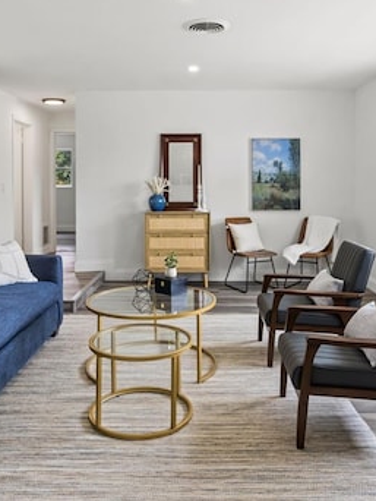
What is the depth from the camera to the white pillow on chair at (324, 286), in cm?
319.5
